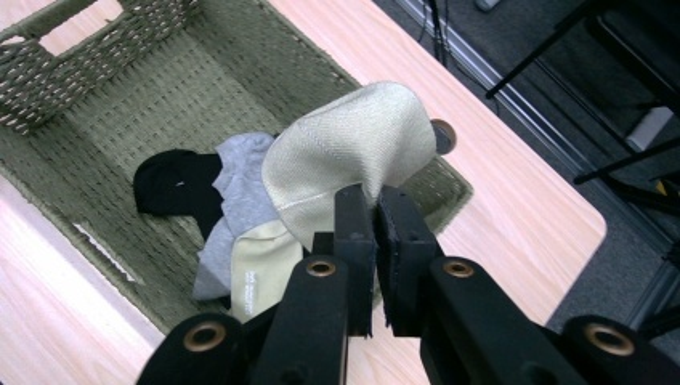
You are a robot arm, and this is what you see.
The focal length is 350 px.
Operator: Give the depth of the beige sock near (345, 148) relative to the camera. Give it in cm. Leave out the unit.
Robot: 11.8
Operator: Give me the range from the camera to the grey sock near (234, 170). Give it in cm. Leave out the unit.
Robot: 37.7
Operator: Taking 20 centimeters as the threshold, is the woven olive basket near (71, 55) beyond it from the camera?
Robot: yes
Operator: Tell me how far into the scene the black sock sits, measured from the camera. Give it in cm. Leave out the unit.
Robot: 37.8
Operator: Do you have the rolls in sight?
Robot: no
